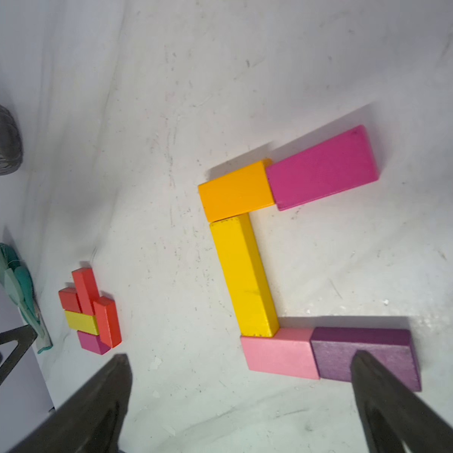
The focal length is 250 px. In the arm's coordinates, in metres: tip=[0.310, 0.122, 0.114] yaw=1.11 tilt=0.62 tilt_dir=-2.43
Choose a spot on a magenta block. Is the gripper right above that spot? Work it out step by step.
Magenta block: pixel (321, 168)
Going straight down, the gripper lands at: (319, 270)
Gap right in the picture ≈ 0.001 m
Gap up in the picture ≈ 0.065 m
Picture right, in the arm's axes = (cos(yaw), sin(yaw)) = (cos(1.11), sin(1.11)) = (0.445, 0.896)
Picture up, in the arm's axes = (-sin(yaw), cos(yaw)) = (-0.896, 0.445)
Move = gap right × picture right + gap up × picture up = 0.001 × (0.445, 0.896) + 0.065 × (-0.896, 0.445) = (-0.058, 0.030) m
New position = tip + move = (0.310, 0.122) + (-0.058, 0.030) = (0.252, 0.152) m
Distance to move = √((-0.058)² + 0.030²) = 0.065 m
Lined up (within 0.02 m)? 0.065 ≥ 0.02, so no
